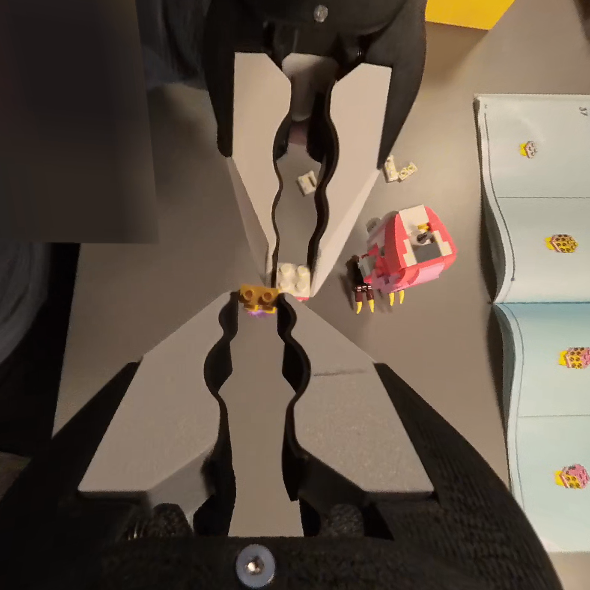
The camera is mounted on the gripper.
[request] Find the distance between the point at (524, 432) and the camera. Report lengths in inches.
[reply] 11.3 inches
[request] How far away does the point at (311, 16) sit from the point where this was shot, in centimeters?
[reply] 15.2 centimeters
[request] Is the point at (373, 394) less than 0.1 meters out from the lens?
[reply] Yes
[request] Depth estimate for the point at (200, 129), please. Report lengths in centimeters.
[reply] 31.2 centimeters
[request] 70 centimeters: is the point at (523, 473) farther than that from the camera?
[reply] No
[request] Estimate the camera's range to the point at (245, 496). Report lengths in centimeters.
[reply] 25.0 centimeters
